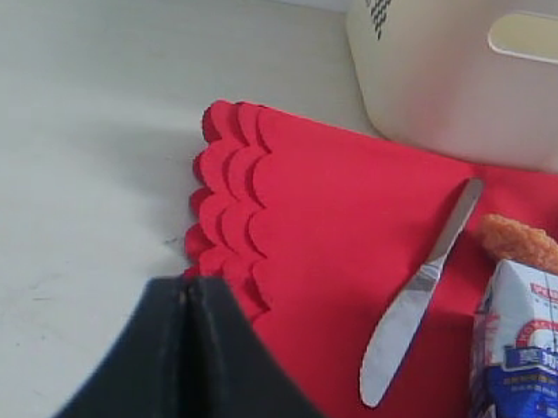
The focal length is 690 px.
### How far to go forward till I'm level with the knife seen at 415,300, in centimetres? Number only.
21.2

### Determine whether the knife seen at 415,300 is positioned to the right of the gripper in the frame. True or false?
True

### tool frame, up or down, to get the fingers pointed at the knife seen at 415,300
down

